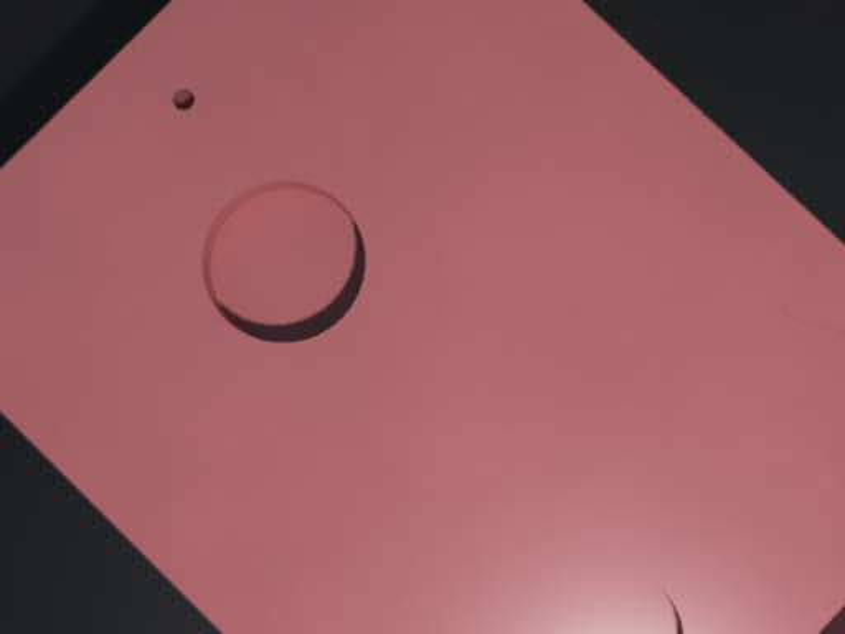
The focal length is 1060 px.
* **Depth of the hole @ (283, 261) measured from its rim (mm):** 9
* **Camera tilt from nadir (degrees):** 5
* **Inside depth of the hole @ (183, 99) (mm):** 7
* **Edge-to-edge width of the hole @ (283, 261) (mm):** 35
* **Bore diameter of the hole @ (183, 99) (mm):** 5
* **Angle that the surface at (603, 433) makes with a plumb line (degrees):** 90
